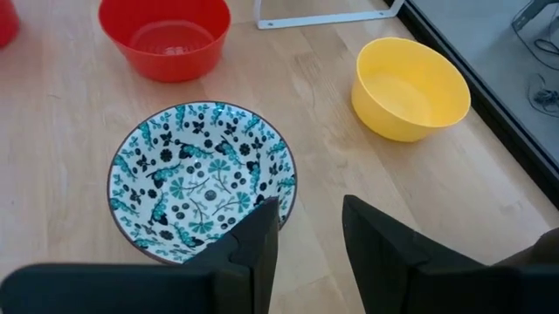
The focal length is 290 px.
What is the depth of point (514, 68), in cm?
186.8
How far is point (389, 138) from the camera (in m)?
0.288
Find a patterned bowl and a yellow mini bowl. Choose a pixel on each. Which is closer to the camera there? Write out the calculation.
Patterned bowl: at (203, 160), depth ≈ 23.5 cm
Yellow mini bowl: at (410, 92), depth ≈ 33.1 cm
Comparison: 23.5 < 33.1
Closer: patterned bowl
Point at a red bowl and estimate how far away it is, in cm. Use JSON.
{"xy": [168, 33], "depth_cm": 31.8}
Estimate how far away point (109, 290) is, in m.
0.036
